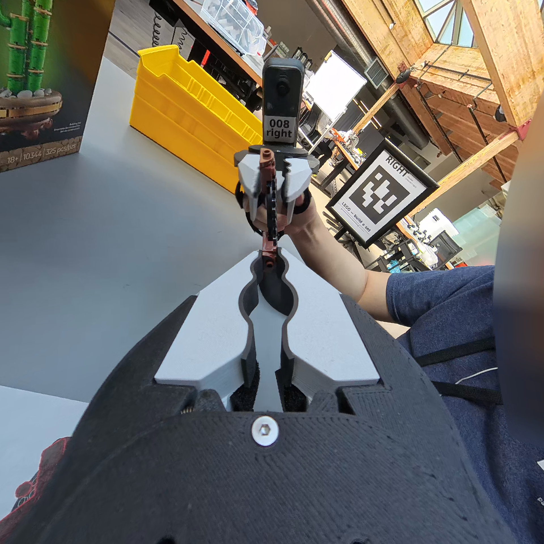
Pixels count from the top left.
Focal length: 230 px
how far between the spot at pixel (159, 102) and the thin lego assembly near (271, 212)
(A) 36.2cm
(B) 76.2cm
(A) 36.2cm
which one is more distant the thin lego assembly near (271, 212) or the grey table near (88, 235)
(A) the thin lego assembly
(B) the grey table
(B) the grey table
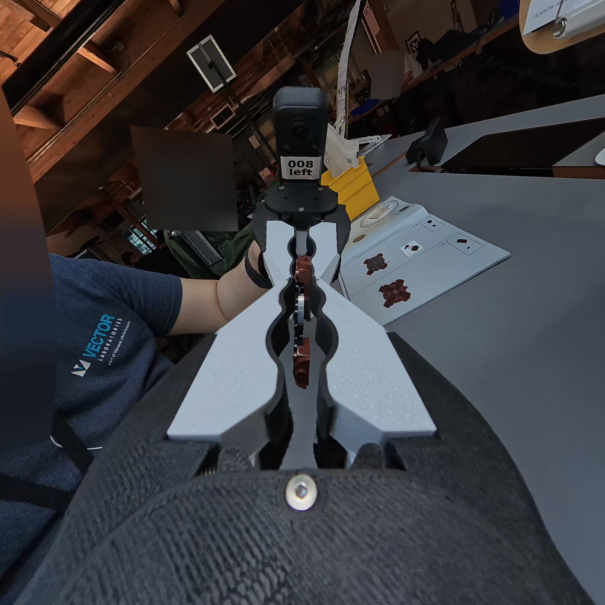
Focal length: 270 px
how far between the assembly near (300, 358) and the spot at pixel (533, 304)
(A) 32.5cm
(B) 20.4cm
(B) 20.4cm
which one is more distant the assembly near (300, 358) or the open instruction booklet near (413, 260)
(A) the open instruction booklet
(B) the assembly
(A) the open instruction booklet
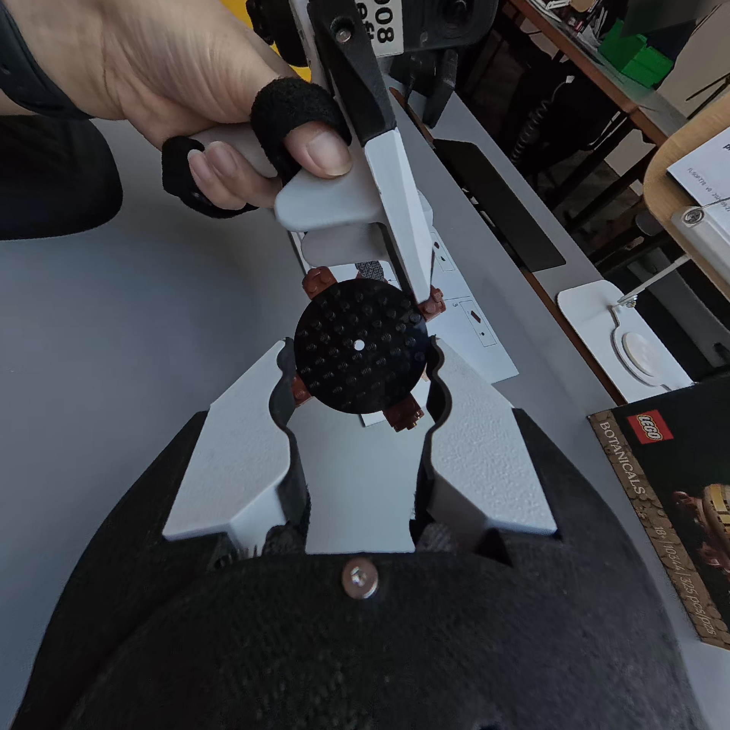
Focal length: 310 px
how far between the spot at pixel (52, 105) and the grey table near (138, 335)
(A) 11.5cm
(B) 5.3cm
(A) 11.5cm
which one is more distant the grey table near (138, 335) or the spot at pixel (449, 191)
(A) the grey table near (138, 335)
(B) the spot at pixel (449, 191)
(B) the spot at pixel (449, 191)
